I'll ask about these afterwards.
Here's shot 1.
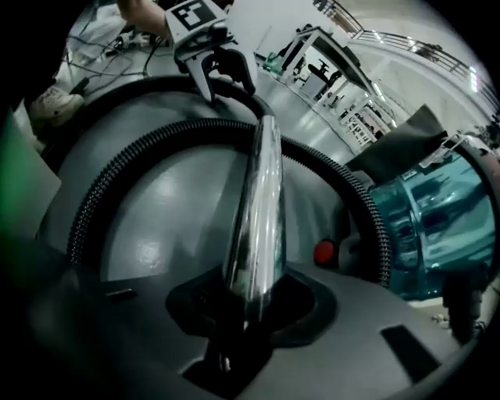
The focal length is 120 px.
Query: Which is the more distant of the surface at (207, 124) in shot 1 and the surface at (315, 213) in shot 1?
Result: The surface at (315, 213) in shot 1.
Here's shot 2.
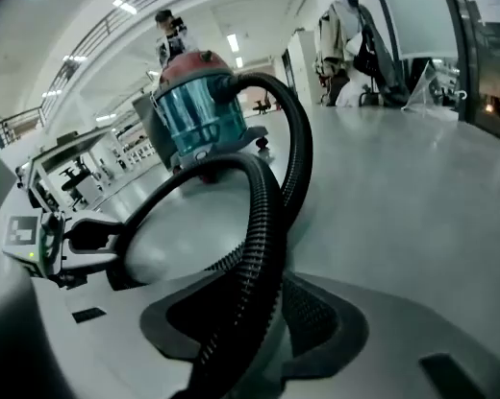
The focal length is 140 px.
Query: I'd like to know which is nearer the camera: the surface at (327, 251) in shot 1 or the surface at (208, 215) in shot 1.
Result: The surface at (208, 215) in shot 1.
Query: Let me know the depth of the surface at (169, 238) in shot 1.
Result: Approx. 107 mm.
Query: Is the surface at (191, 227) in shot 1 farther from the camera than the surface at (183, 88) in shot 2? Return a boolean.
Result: False
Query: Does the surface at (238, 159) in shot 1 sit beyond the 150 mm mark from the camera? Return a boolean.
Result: True
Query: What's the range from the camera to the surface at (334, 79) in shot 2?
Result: Approx. 1410 mm.
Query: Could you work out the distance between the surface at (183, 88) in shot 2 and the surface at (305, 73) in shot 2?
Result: Approx. 3243 mm.
